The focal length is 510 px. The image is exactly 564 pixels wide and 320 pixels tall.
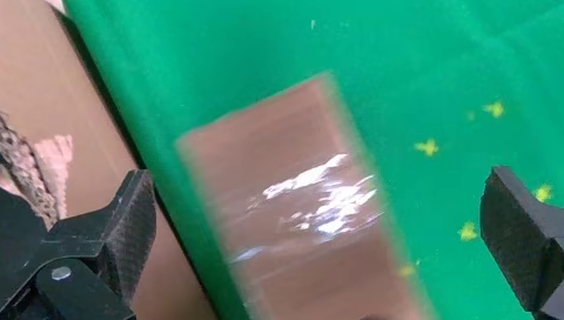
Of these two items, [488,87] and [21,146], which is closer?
[21,146]

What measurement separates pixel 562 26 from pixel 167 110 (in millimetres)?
319

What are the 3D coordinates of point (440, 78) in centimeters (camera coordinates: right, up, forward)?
(12.4, 6.4, 40.1)

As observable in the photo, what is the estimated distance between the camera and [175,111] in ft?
1.26

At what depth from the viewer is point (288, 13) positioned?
1.290 feet

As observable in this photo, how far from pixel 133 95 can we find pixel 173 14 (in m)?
0.07

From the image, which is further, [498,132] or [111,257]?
[498,132]

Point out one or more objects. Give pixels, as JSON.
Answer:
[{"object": "box", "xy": [314, 224]}]

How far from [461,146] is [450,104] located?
34mm

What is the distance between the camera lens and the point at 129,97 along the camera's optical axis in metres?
0.38

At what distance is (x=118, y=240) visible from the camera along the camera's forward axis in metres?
0.13

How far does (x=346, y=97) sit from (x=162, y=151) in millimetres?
146

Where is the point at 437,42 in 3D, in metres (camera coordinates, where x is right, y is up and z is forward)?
(0.123, 0.092, 0.401)

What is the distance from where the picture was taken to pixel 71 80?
0.32 meters

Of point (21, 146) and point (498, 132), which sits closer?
point (21, 146)

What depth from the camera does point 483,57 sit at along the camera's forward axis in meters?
0.40

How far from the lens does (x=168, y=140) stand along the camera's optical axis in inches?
15.11

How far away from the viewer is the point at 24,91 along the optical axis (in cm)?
23.8
